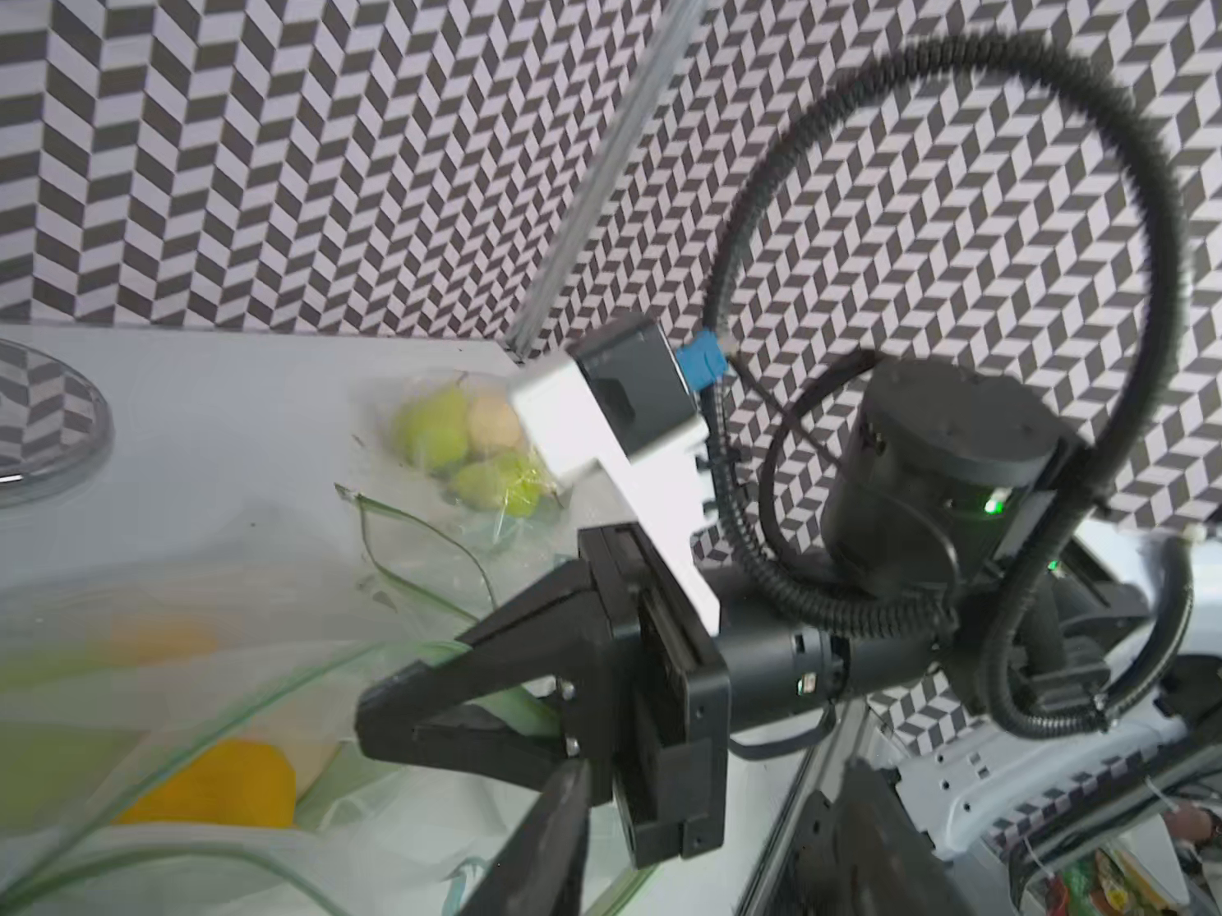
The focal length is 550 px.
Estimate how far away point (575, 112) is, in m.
0.710
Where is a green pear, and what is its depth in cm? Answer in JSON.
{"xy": [432, 421], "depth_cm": 58.5}
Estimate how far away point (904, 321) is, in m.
0.650
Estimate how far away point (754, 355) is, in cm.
74.4
